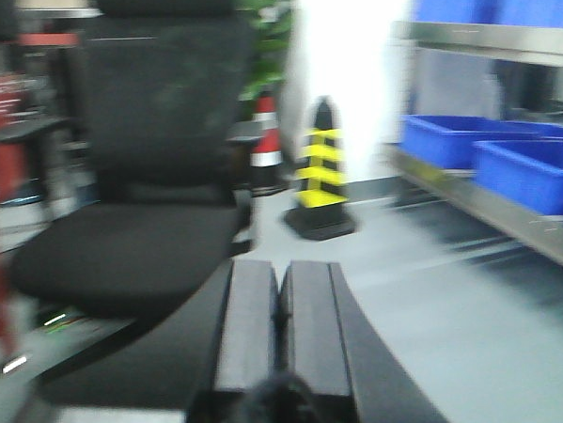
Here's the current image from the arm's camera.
* **the spot at pixel (163,232) depth:** 1.14 m.
* **the spot at pixel (136,236)/the spot at pixel (379,104) closer to camera:** The spot at pixel (136,236).
* **dist the spot at pixel (80,334) to the spot at pixel (379,104):** 1.56 m.
* **distance from camera to the spot at pixel (137,219):** 1.21 m.
* **point-to-point distance the spot at pixel (136,236)–the spot at pixel (163,232):** 0.06 m.
* **lens-to-spot at pixel (367,251) distance:** 1.97 m.
